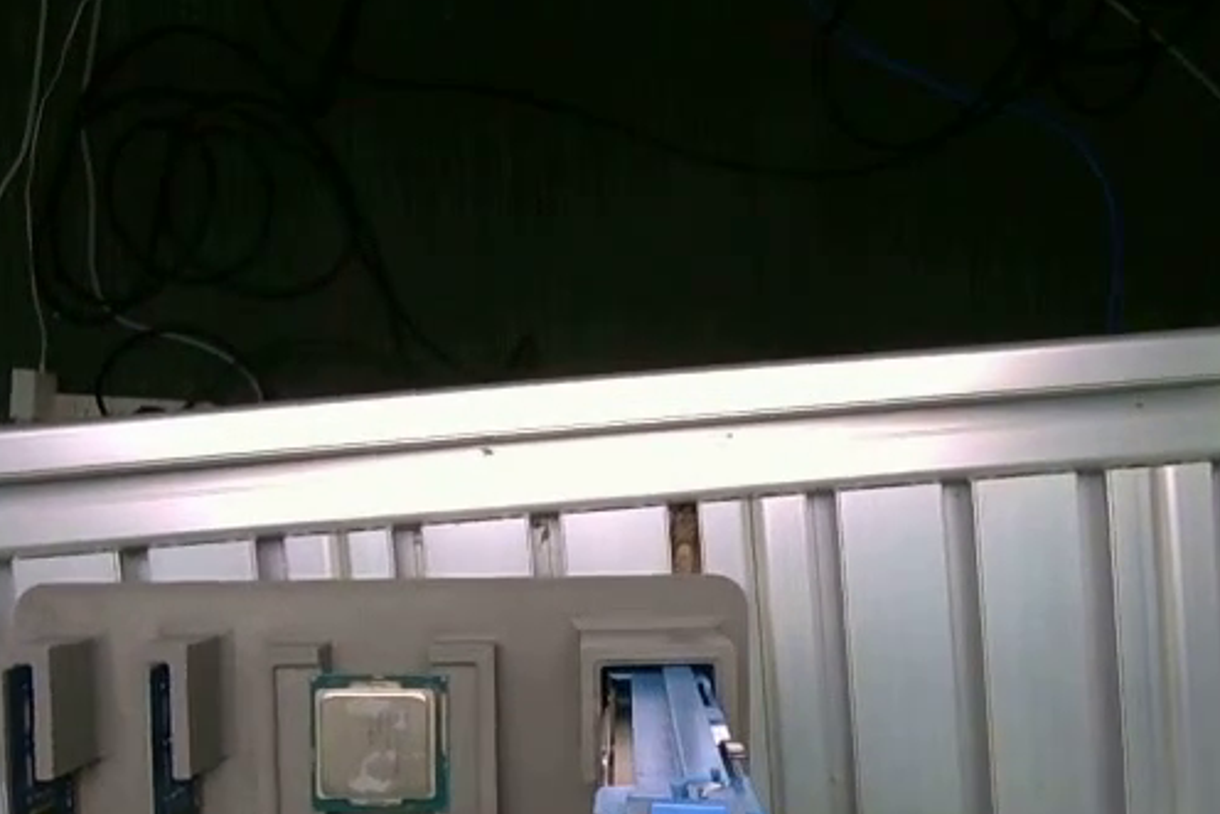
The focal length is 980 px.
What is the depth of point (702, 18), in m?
1.109
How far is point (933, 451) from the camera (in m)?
0.283
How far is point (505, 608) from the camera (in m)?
0.274
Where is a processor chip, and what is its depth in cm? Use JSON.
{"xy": [375, 726], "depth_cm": 26.3}
